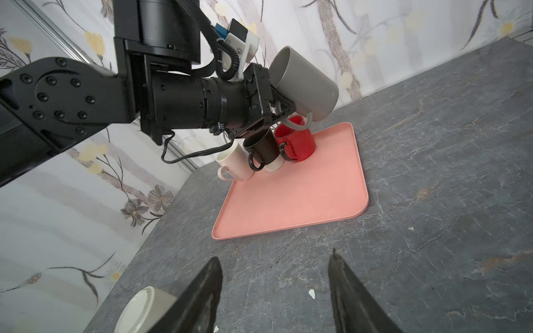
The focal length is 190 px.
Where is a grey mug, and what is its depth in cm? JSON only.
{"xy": [305, 83], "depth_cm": 29.4}
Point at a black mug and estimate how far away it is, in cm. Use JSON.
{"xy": [262, 147], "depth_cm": 48.3}
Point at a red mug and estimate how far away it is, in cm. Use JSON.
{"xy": [297, 144], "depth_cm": 46.1}
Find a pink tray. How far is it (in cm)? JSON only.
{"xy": [288, 202], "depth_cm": 41.9}
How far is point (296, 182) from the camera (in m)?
0.448
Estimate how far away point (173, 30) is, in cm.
17.4
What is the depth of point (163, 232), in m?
0.664
